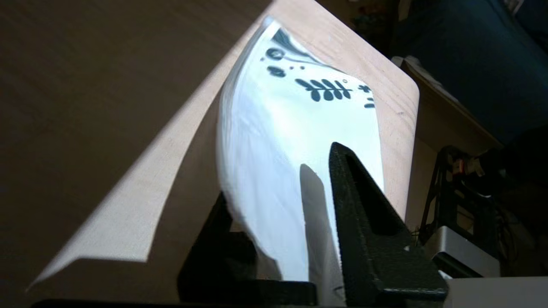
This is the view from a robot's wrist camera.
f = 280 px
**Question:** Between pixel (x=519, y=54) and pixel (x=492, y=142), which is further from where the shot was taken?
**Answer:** Pixel (x=492, y=142).

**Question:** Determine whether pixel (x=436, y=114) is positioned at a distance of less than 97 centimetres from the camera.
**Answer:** No.

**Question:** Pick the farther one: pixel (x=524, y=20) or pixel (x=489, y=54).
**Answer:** Pixel (x=524, y=20).

